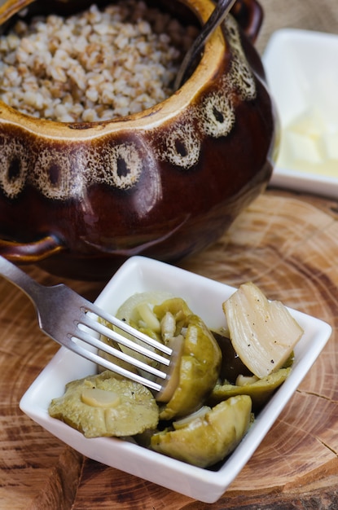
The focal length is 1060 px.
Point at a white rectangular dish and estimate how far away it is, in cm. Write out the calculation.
Location: (144, 457)
Endpoints: (34, 420), (330, 332)
Apparent span = sqrt((330 - 34)^2 + (420 - 332)^2) = 309 px
Actual span ≈ 12.2 cm
Depth = focal length * actual span / apparent span = 1060 * 12.2 / 309 = 41.9 cm
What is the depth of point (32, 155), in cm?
45.1
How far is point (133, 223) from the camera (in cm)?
46.1
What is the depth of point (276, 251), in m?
0.536
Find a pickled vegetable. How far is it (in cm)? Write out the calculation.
Location: (190, 360)
Endpoints: (182, 299), (193, 411)
Apparent span = sqrt((193 - 182)^2 + (411 - 299)^2) = 113 px
Actual span ≈ 4.4 cm
Depth = focal length * actual span / apparent span = 1060 * 4.4 / 113 = 41.3 cm
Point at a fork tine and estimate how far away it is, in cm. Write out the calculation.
Location: (112, 366)
Endpoints: (65, 344), (161, 389)
Apparent span = sqrt((161 - 65)^2 + (389 - 344)^2) = 106 px
Actual span ≈ 4.2 cm
Depth = focal length * actual span / apparent span = 1060 * 4.2 / 106 = 42.0 cm
